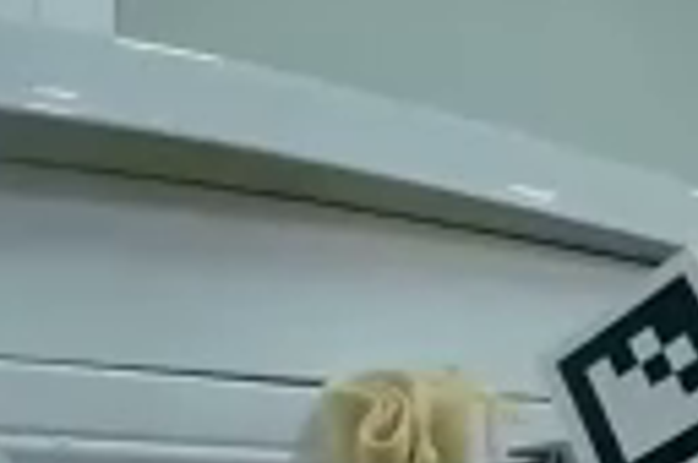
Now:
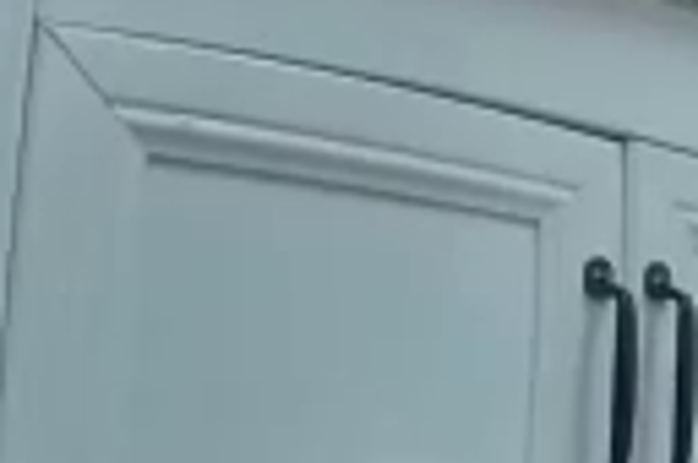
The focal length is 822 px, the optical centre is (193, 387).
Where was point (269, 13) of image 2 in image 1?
[141, 323]
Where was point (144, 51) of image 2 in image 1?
[21, 374]
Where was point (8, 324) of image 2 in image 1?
out of view
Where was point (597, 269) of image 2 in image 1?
out of view
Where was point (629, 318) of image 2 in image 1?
out of view
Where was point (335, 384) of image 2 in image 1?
out of view
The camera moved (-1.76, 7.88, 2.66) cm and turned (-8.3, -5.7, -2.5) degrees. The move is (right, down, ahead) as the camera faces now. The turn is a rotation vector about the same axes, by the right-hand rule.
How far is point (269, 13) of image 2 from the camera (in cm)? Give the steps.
Same point in image 1: (141, 323)
Lens distortion: too large to triangulate
Depth ≈ 33.5 cm
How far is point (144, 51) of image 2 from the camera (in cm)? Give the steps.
Same point in image 1: (21, 374)
Lens distortion: too large to triangulate
Depth ≈ 32.2 cm
